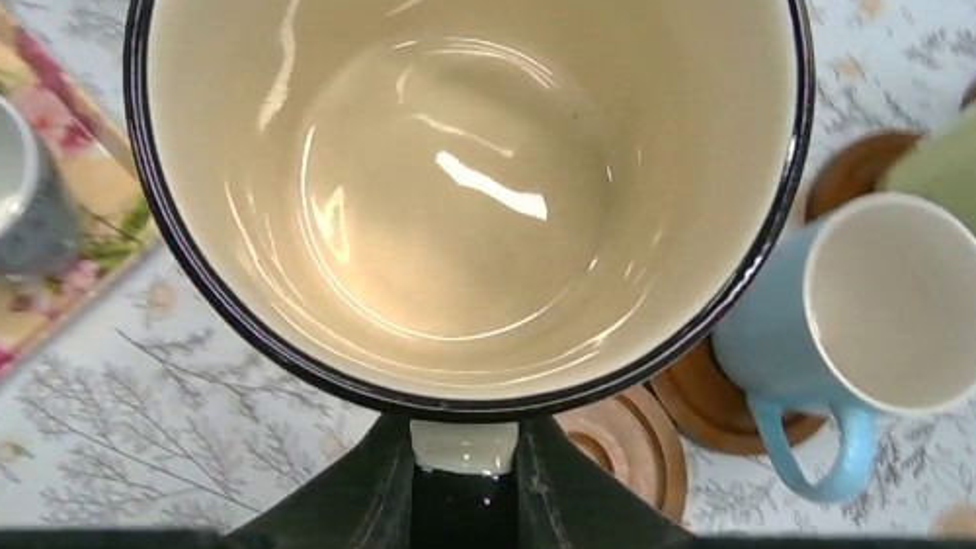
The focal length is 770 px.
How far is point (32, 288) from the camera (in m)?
0.346
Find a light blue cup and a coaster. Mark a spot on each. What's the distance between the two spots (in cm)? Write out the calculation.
Light blue cup: pixel (871, 315), depth ≈ 34.4 cm
Coaster: pixel (701, 399), depth ≈ 37.0 cm
Gap across the image ≈ 8.1 cm
Depth gap = 37.0 − 34.4 = 2.6 cm
Total distance = √(gap across the image² + depth gap²) = √(8.1² + 2.6²) = 8.5 cm
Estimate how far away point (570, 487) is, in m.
0.091
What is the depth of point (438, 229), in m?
0.140
